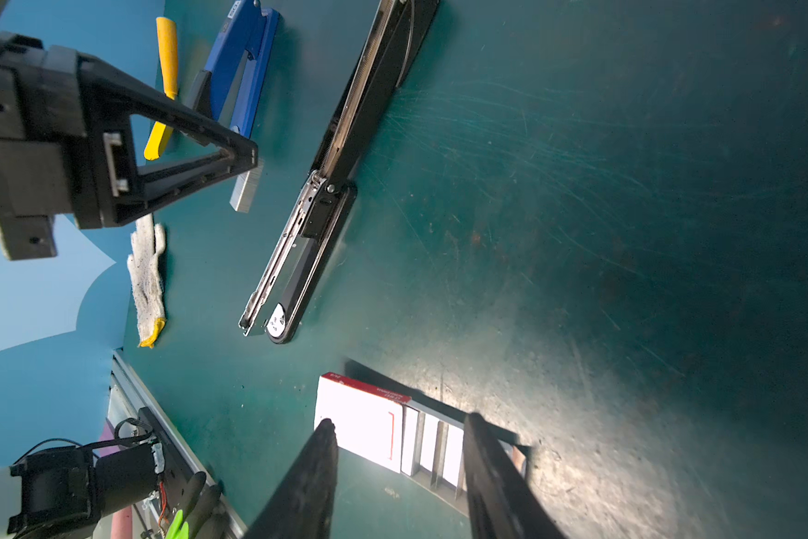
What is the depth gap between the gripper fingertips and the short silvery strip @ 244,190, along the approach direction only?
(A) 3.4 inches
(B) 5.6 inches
B
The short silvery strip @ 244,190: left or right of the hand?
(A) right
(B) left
B
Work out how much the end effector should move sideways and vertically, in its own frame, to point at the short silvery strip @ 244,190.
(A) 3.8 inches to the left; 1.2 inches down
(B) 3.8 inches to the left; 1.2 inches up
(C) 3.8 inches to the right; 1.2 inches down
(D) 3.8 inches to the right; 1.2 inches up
B
